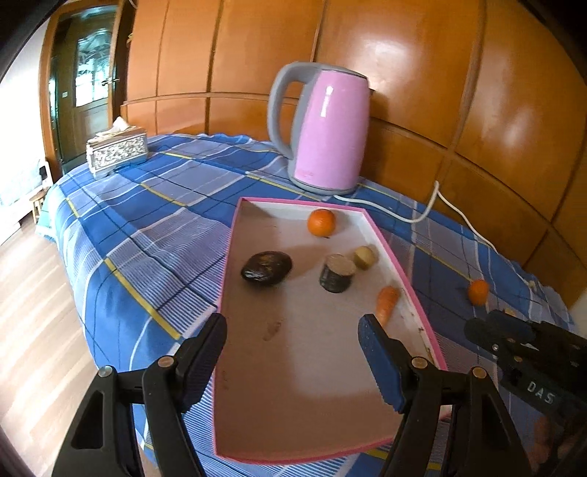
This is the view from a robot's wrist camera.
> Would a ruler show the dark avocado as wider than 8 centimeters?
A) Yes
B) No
B
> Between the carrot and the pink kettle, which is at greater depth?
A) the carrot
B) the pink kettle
B
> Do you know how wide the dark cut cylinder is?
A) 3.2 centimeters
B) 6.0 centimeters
A
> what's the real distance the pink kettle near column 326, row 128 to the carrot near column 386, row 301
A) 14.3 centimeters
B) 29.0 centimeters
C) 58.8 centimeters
B
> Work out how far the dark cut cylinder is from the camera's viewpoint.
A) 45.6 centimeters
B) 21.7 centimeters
B
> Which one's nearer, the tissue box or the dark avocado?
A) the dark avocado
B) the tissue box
A
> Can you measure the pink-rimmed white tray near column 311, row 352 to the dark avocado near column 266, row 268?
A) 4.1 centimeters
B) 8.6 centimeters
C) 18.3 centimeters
B
